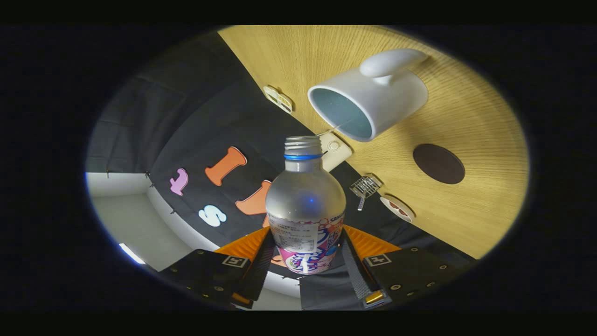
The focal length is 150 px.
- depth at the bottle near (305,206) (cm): 9.2
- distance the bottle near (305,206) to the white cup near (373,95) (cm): 9.3
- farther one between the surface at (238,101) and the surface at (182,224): surface at (182,224)
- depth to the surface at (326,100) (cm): 12.6
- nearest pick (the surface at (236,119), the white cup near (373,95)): white cup near (373,95)
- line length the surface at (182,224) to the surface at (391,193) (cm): 198.7
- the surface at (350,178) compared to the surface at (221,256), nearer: surface at (221,256)
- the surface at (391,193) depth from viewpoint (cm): 47.1
